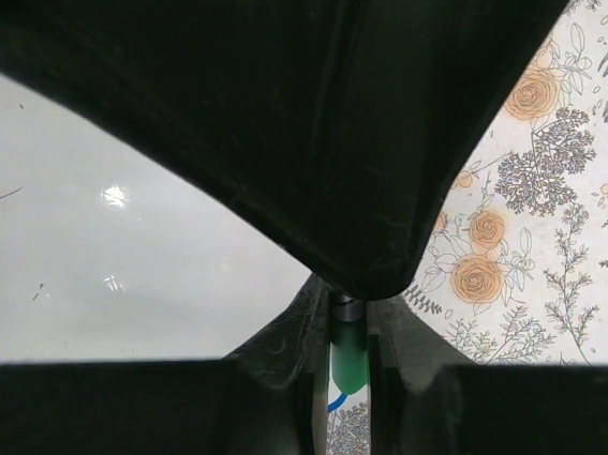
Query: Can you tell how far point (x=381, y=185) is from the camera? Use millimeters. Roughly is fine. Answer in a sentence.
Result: From the lens, point (x=381, y=185) is about 74 mm away.
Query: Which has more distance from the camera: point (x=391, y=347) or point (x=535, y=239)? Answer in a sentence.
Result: Comparing point (x=535, y=239) with point (x=391, y=347), the object at greater depth is point (x=535, y=239).
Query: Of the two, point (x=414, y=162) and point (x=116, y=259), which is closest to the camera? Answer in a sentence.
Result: In the comparison between point (x=414, y=162) and point (x=116, y=259), the closer to the camera is point (x=414, y=162).
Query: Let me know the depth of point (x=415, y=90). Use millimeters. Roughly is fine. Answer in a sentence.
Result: The depth at point (x=415, y=90) is 62 mm.
